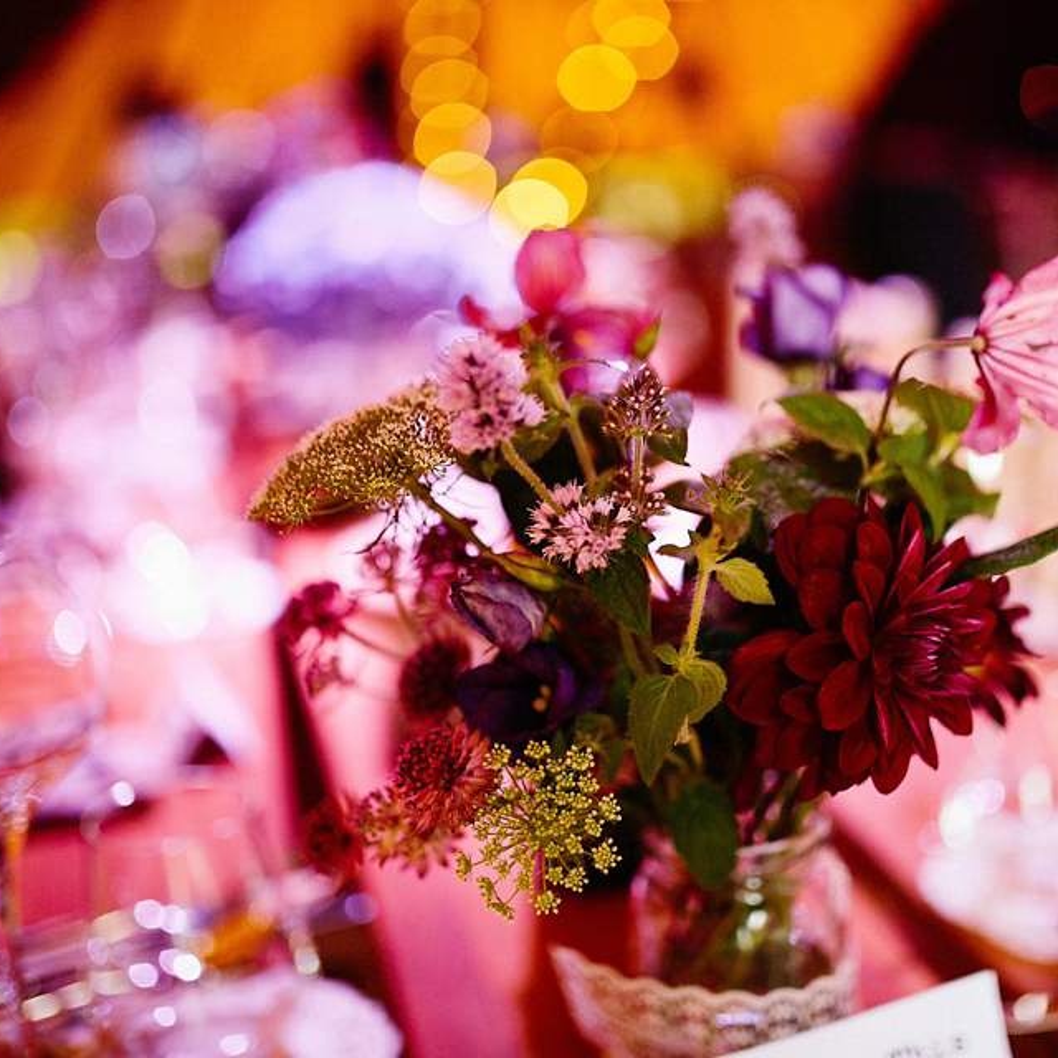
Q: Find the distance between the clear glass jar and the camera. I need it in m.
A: 0.615 metres.
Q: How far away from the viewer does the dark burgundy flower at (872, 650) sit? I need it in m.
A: 0.508 metres.
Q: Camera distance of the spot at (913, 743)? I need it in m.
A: 0.509 metres.
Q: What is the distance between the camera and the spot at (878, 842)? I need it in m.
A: 0.860 metres.
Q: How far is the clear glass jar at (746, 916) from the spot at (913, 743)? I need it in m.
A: 0.142 metres.
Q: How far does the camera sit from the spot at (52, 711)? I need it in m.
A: 0.680 metres.
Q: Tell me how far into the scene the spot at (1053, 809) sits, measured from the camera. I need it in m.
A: 0.876 metres.
